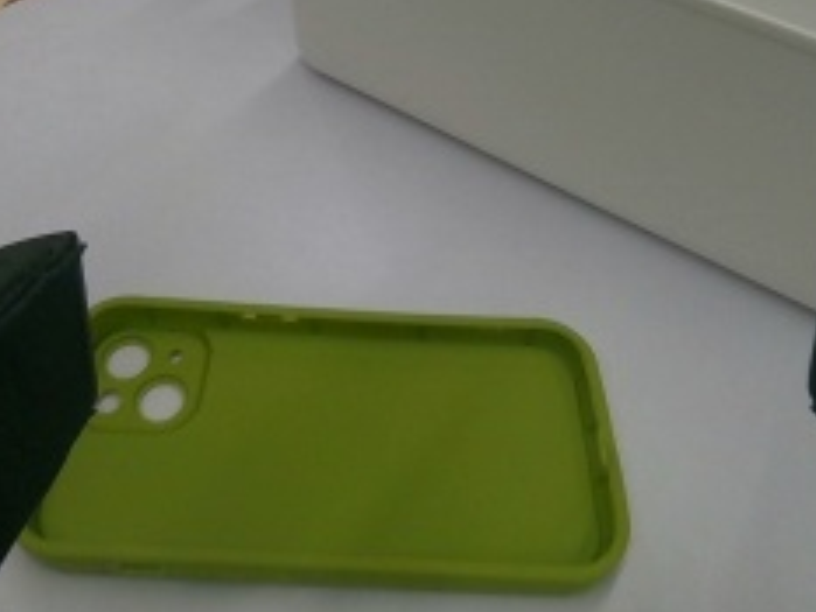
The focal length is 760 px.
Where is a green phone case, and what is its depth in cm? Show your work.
Pixel: (341, 449)
Opposite edges: (323, 579), (337, 314)
Span in the image = sqrt((337 - 323)^2 + (579 - 314)^2) = 265 px
Actual span: about 7.4 cm
Depth = focal length * actual span / span in the image = 760 * 7.4 / 265 = 21.2 cm
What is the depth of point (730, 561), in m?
0.193
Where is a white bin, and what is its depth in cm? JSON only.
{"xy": [772, 61], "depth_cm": 19.9}
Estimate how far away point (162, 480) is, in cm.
20.0
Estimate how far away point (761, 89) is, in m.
0.205
